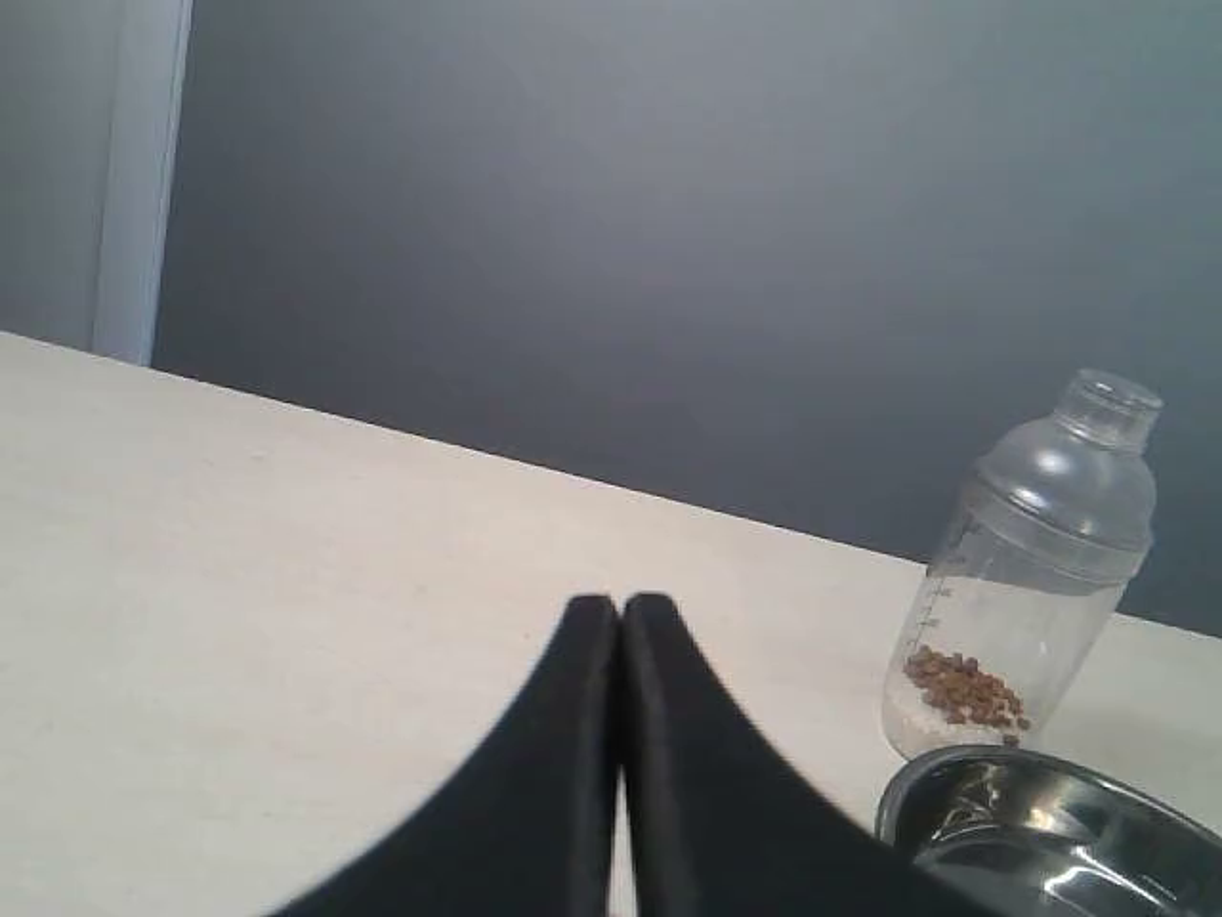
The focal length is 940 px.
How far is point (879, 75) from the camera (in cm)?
91.0
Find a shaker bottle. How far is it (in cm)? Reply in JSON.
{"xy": [1022, 575], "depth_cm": 45.9}
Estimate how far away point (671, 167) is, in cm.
95.0
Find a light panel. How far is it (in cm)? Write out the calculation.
Pixel: (134, 172)
Opposite edges: (107, 176), (169, 183)
Apparent size = √((169 − 107)² + (183 − 176)²) = 62 px
True size ≈ 6.3 cm
Distance from the camera = focal length × true size / apparent size = 940 × 6.3 / 62 = 95.5 cm
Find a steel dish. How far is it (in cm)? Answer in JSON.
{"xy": [1041, 831], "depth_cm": 46.8}
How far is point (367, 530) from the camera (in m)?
0.569
